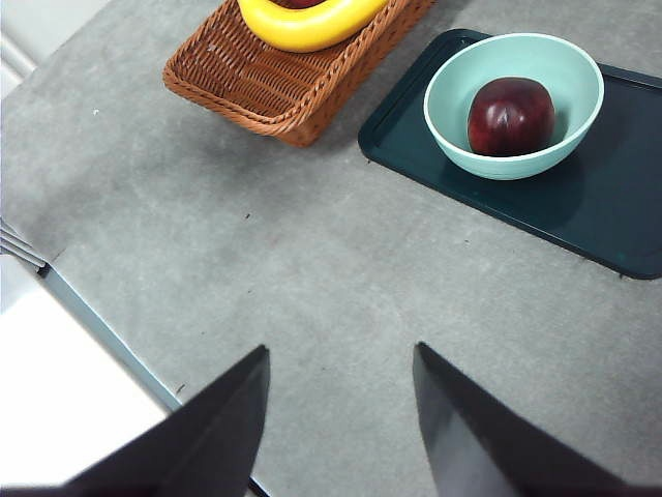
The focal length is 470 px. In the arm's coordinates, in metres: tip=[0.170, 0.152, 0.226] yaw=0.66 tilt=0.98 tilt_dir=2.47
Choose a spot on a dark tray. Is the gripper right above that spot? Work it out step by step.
Dark tray: at (609, 196)
Where the gripper would land: (449, 467)
Gap right in the image ≈ 0.135 m
Gap up in the image ≈ 0.171 m
Image right, in the arm's axes = (cos(yaw), sin(yaw)) = (cos(0.66), sin(0.66)) = (0.790, 0.613)
Image up, in the arm's axes = (-sin(yaw), cos(yaw)) = (-0.613, 0.790)
Move = gap right × image right + gap up × image up = 0.135 × (0.790, 0.613) + 0.171 × (-0.613, 0.790) = (0.002, 0.218) m
New position = tip + move = (0.170, 0.152) + (0.002, 0.218) = (0.172, 0.370) m
Length of the move = √(0.002² + 0.218²) = 0.218 m
Lined up (within 0.02 m)? 0.218 ≥ 0.02, so no
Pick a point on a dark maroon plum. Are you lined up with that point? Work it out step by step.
Dark maroon plum: at (512, 116)
Where the gripper would land: (449, 467)
Gap right in the image ≈ 0.079 m
Gap up in the image ≈ 0.212 m
Image right, in the arm's axes = (cos(yaw), sin(yaw)) = (cos(0.66), sin(0.66)) = (0.790, 0.613)
Image up, in the arm's axes = (-sin(yaw), cos(yaw)) = (-0.613, 0.790)
Move = gap right × image right + gap up × image up = 0.079 × (0.790, 0.613) + 0.212 × (-0.613, 0.790) = (-0.068, 0.216) m
New position = tip + move = (0.170, 0.152) + (-0.068, 0.216) = (0.102, 0.368) m
Length of the move = √((-0.068)² + 0.216²) = 0.226 m
Lined up (within 0.02 m)? 0.226 ≥ 0.02, so no
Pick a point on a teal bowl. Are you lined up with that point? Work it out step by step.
Teal bowl: at (447, 81)
Where the gripper would land: (449, 467)
Gap right in the image ≈ 0.039 m
Gap up in the image ≈ 0.269 m
Image right, in the arm's axes = (cos(yaw), sin(yaw)) = (cos(0.66), sin(0.66)) = (0.790, 0.613)
Image up, in the arm's axes = (-sin(yaw), cos(yaw)) = (-0.613, 0.790)
Move = gap right × image right + gap up × image up = 0.039 × (0.790, 0.613) + 0.269 × (-0.613, 0.790) = (-0.134, 0.236) m
New position = tip + move = (0.170, 0.152) + (-0.134, 0.236) = (0.036, 0.388) m
Length of the move = √((-0.134)² + 0.236²) = 0.271 m
Lined up (within 0.02 m)? 0.271 ≥ 0.02, so no
